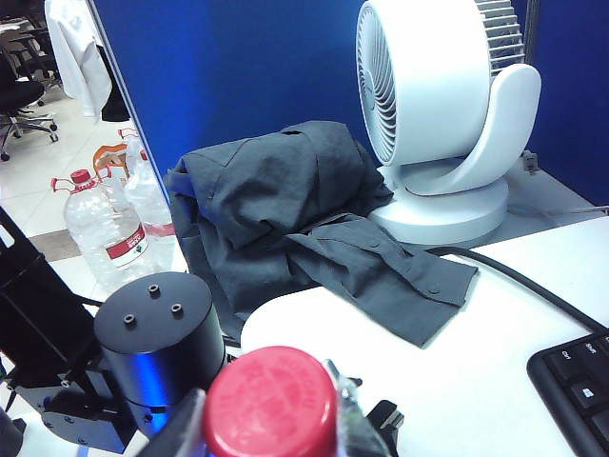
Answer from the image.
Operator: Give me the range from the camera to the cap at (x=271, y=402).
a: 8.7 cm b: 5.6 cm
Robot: a
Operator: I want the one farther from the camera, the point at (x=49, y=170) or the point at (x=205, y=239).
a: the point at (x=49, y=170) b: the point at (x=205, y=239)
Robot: a
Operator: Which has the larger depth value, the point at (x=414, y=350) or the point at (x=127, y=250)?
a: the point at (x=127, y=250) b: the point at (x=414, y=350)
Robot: a
